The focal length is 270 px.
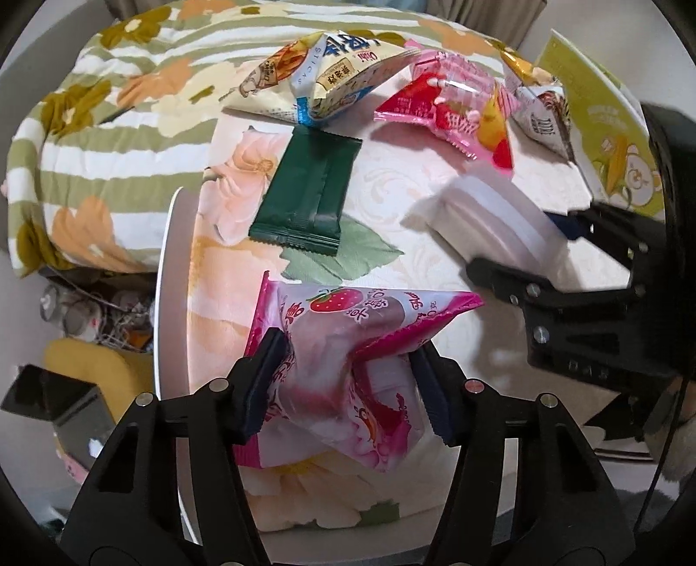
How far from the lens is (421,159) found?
18.7cm

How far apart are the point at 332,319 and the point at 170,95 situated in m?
0.719

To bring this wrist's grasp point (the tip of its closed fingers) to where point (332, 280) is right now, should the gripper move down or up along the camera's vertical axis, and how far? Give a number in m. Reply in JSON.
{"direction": "up", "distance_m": 0.027}

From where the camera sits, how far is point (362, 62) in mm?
127

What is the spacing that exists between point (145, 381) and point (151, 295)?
40.5 cm

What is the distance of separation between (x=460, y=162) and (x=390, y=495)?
0.777ft

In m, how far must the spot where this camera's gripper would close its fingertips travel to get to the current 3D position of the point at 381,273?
0.043

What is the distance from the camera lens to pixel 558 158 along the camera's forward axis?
0.224m

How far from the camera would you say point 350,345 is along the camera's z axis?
0.078 m

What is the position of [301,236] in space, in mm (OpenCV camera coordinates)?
(-26, -17, 152)

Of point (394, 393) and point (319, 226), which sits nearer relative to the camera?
point (394, 393)

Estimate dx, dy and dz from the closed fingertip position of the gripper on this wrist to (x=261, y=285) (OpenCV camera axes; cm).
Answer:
(-4.6, -2.4, 0.9)

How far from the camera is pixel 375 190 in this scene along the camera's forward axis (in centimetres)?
17.2

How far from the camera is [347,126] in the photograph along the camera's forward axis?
190 mm

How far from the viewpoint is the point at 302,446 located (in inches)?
3.44

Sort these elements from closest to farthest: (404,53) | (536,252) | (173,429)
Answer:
1. (173,429)
2. (536,252)
3. (404,53)

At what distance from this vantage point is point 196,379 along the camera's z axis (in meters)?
0.113

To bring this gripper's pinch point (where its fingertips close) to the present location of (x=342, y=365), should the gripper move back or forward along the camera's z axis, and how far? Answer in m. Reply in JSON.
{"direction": "back", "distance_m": 0.054}

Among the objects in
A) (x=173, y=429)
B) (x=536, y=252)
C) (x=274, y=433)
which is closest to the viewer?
(x=173, y=429)

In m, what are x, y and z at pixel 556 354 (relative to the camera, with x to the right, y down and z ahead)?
(0.086, 0.036, 0.081)

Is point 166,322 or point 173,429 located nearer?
point 173,429

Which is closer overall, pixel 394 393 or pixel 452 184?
pixel 394 393

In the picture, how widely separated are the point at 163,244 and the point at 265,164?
0.307 ft

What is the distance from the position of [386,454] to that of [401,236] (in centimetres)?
12.1

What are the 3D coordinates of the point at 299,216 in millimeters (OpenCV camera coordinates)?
(-29, -29, 155)

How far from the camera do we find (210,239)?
0.143m

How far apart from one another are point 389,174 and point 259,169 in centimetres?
8.9
